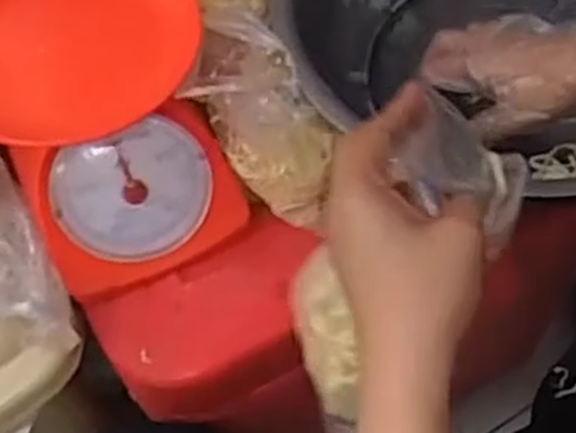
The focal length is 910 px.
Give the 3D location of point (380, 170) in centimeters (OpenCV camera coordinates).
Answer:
(4.3, -2.1, 42.2)

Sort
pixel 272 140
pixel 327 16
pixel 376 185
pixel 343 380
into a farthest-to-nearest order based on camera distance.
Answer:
pixel 327 16, pixel 272 140, pixel 343 380, pixel 376 185

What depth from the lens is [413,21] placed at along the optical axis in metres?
0.770

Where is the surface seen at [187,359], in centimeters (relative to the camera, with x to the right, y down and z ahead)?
(-7.0, 10.1, 65.5)

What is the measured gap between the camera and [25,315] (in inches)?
24.79

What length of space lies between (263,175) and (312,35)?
16.5 cm

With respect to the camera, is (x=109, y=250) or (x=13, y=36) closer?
(x=13, y=36)

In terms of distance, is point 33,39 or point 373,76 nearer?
point 33,39

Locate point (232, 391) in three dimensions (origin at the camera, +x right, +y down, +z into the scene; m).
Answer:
(-0.040, 0.130, 0.686)

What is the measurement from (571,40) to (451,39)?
10.0cm

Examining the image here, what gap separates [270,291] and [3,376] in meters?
0.187

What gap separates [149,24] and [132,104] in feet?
0.174

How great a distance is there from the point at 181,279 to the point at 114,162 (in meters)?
0.097

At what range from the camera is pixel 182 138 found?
0.646 metres

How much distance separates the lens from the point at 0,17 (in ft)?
1.945

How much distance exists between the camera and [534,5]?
784 mm

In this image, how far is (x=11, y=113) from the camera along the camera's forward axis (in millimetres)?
561

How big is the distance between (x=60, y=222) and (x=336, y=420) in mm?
234

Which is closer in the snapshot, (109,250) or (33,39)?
(33,39)

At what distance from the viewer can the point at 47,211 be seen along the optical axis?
2.107ft

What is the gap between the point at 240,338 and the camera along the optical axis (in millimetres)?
663

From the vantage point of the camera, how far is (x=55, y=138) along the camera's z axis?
1.829 ft

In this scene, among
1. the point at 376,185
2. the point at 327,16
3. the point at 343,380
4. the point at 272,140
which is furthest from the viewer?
the point at 327,16
